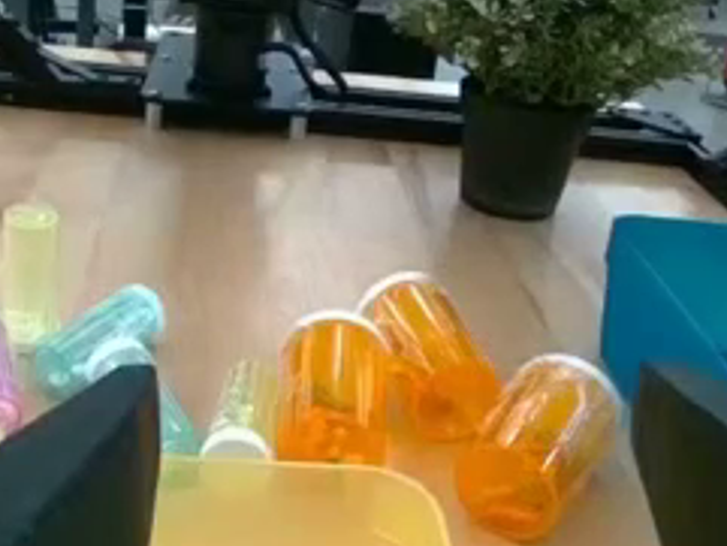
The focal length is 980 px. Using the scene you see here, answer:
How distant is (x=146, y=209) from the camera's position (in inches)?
22.52

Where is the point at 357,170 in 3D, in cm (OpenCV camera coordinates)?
(-0.5, -7.3, 68.2)

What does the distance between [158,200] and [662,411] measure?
1.681ft

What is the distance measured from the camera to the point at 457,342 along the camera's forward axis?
0.407 meters

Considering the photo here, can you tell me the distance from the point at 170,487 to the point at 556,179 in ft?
1.386

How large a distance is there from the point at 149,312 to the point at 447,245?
221 mm

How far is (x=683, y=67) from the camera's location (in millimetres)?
571

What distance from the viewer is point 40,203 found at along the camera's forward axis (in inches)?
22.05

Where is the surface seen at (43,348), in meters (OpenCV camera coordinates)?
(-0.134, 0.031, 0.401)

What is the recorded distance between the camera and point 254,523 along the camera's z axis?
273 millimetres

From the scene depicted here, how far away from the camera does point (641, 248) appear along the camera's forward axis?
48.5cm

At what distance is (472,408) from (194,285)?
0.552ft

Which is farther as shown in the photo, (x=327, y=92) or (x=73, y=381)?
(x=327, y=92)

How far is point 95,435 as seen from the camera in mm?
84

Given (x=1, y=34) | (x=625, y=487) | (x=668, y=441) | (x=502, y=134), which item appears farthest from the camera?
(x=1, y=34)

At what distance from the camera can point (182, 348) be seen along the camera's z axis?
433 mm

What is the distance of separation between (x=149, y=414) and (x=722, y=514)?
55mm

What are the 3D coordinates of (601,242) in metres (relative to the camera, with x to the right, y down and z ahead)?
(0.152, -0.020, 0.626)

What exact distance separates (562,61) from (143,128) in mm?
317

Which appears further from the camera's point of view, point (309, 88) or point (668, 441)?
point (309, 88)

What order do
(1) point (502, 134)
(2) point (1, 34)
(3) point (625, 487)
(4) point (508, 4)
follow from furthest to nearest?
(2) point (1, 34), (1) point (502, 134), (4) point (508, 4), (3) point (625, 487)

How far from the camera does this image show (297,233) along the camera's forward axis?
22.42 inches

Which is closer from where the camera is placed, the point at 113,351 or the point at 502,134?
the point at 113,351
